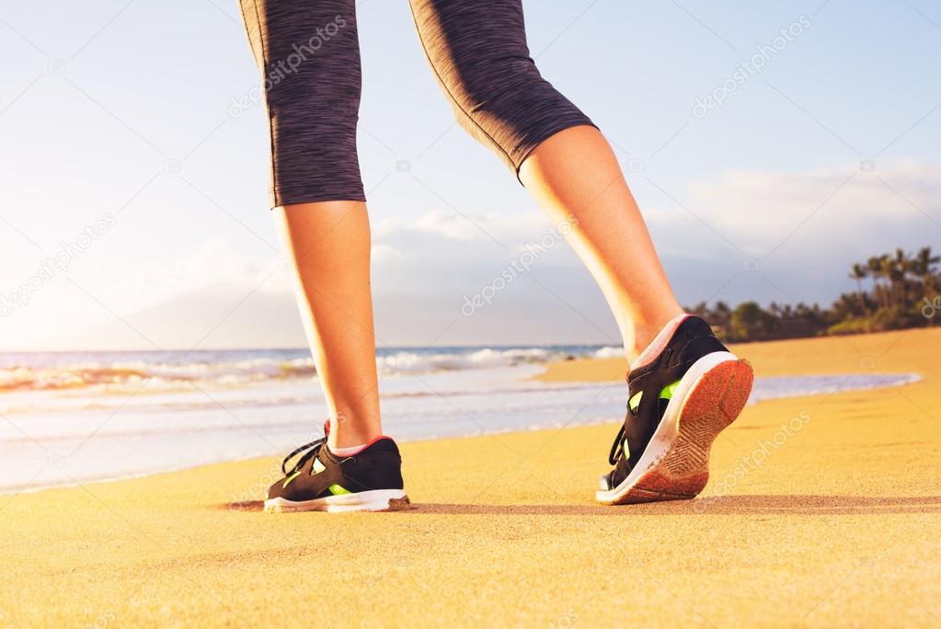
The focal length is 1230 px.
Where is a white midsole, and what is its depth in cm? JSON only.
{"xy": [666, 423], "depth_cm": 129.9}
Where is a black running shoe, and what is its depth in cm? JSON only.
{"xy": [676, 417], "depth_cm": 128.8}
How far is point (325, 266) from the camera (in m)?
1.457
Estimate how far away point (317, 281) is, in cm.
146.0
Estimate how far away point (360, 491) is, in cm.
147.7
